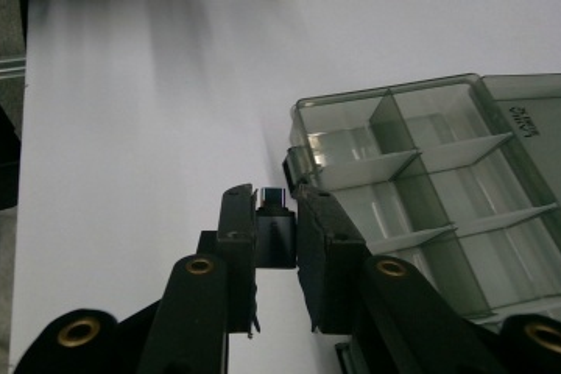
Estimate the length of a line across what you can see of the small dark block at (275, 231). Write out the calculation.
Real size ≈ 2.2 cm
Edge pixels: (275, 187), (275, 267)
Apparent size = 267 - 187 = 80 px
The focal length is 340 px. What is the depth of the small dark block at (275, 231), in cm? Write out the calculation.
Distance from the camera = focal length * real size / apparent size = 340 * 2.2 / 80 = 9.4 cm
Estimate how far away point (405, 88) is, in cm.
22.4
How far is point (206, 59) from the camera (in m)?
0.284
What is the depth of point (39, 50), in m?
0.283
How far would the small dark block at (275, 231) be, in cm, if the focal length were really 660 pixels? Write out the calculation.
Distance from the camera = focal length * real size / apparent size = 660 * 2.2 / 80 = 18.2 cm
